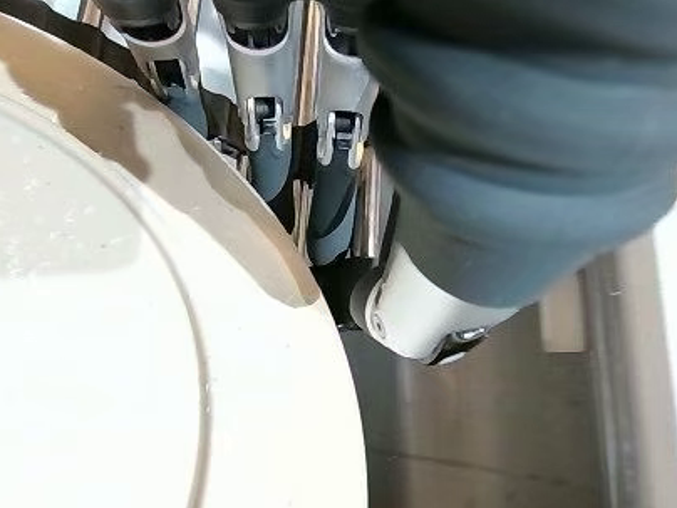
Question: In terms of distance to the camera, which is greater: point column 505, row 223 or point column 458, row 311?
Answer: point column 458, row 311

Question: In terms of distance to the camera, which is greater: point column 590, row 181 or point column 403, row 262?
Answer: point column 403, row 262

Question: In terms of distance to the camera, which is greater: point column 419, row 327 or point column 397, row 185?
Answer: point column 419, row 327

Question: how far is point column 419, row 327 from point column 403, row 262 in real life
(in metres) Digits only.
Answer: 0.016

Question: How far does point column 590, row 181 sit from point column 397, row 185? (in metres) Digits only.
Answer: 0.024

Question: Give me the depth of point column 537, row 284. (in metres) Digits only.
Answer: 0.088

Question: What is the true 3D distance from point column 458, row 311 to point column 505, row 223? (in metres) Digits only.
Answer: 0.037

